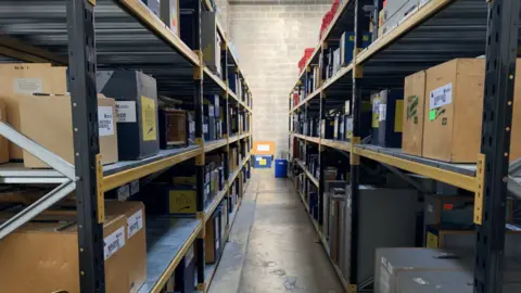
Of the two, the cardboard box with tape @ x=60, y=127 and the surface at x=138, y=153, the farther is the surface at x=138, y=153.
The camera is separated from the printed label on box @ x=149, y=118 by 2.27 m.
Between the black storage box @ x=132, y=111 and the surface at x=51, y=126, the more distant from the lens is the black storage box @ x=132, y=111.
